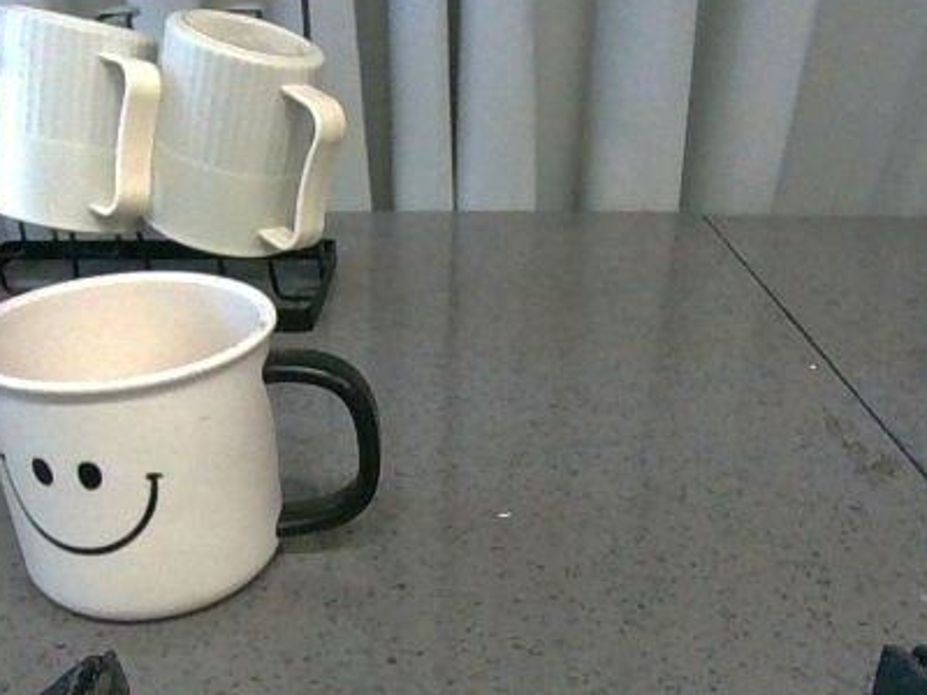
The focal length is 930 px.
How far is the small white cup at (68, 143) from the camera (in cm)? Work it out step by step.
Actual size ≈ 9.6 cm
Edges: (60, 227), (81, 19)
Size in the image = √((81 − 60)² + (227 − 19)²) = 209 px
Distance from the camera = focal length × actual size / size in the image = 930 × 9.6 / 209 = 42.7 cm
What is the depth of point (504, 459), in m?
0.380
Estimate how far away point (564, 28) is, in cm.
68.6
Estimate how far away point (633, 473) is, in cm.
36.8
